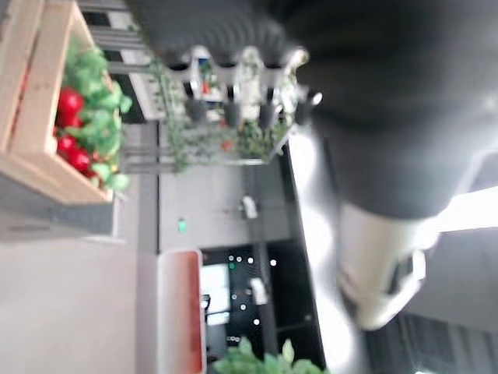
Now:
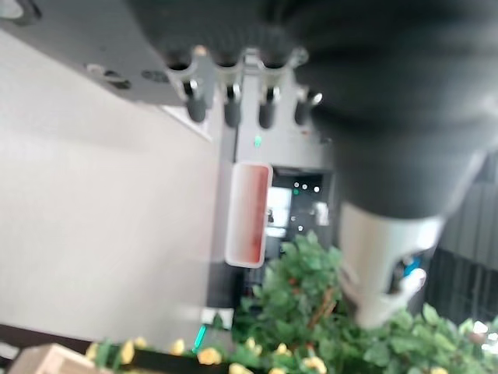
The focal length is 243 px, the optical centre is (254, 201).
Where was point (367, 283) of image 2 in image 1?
on the gripper
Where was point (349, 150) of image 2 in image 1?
on the gripper
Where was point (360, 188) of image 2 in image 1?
on the gripper
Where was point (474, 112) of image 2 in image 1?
on the gripper
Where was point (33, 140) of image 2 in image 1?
out of view
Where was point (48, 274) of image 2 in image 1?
out of view
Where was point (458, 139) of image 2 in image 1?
on the gripper
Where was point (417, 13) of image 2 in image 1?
on the gripper
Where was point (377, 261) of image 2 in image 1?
on the gripper
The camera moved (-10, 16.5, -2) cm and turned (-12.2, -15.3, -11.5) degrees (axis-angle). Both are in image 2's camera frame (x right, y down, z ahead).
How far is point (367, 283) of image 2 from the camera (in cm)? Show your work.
Same point in image 1: it moves with the camera, so can't triangulate
Depth by eye ≈ 11.8 cm
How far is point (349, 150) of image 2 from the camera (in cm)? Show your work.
Same point in image 1: it moves with the camera, so can't triangulate
Depth by eye ≈ 8.3 cm
